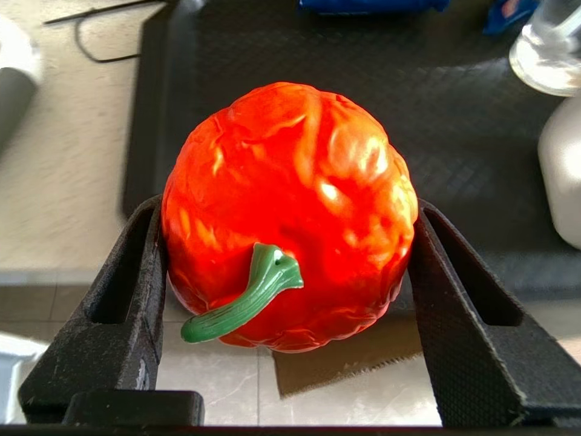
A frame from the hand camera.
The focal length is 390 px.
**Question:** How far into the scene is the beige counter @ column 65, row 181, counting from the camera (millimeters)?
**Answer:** 314 mm

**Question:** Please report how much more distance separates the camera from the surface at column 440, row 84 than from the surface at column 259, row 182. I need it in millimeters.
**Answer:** 225 mm

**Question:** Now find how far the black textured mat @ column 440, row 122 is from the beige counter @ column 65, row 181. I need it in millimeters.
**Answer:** 305 mm

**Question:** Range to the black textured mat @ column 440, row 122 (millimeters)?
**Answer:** 311 mm

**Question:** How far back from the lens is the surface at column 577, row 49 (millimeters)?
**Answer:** 332 mm

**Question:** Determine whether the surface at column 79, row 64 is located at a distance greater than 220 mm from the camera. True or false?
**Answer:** True

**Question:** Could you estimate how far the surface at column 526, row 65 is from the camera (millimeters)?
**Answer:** 327 mm

